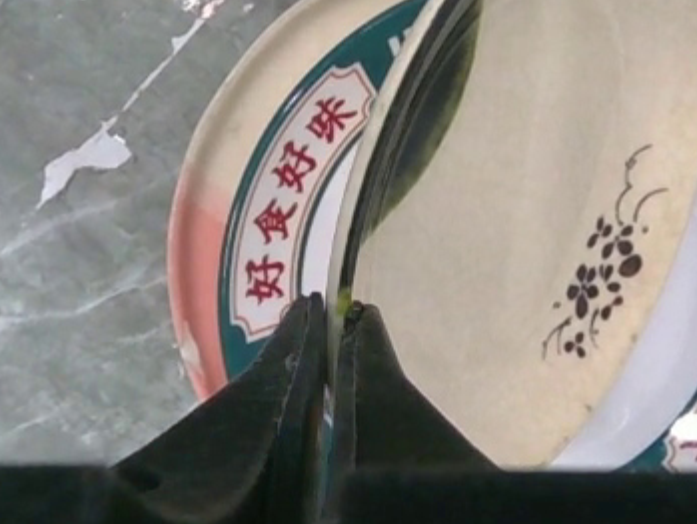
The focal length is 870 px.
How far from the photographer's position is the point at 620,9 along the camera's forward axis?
0.516 ft

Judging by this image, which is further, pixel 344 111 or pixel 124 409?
pixel 124 409

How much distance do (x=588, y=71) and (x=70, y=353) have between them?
198mm

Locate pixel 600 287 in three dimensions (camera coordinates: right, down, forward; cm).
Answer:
(5.7, 0.5, 19.4)

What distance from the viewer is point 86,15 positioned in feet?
0.888

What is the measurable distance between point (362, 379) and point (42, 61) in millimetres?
208

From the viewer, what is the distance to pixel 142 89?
0.908 feet

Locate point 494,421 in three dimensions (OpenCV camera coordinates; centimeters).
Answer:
(3.2, 3.5, 19.1)

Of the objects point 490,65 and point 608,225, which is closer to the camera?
point 490,65

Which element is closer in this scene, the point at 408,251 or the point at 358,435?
the point at 358,435

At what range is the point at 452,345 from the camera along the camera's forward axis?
6.81 inches

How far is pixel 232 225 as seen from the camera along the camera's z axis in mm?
253

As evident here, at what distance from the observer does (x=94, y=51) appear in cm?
27.3

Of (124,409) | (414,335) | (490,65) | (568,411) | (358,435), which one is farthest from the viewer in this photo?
(124,409)

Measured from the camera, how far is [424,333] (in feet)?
0.547

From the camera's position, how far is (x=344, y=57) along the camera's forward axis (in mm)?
252

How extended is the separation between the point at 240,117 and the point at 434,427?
0.635 feet

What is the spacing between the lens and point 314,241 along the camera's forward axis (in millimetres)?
273

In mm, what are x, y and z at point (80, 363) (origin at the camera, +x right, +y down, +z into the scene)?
(-88, 33, 290)

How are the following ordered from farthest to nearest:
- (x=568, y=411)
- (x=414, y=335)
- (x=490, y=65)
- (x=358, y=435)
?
1. (x=568, y=411)
2. (x=414, y=335)
3. (x=490, y=65)
4. (x=358, y=435)

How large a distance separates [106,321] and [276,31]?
109mm

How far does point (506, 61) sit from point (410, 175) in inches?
1.05

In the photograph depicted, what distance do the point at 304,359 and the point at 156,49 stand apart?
18.9 centimetres
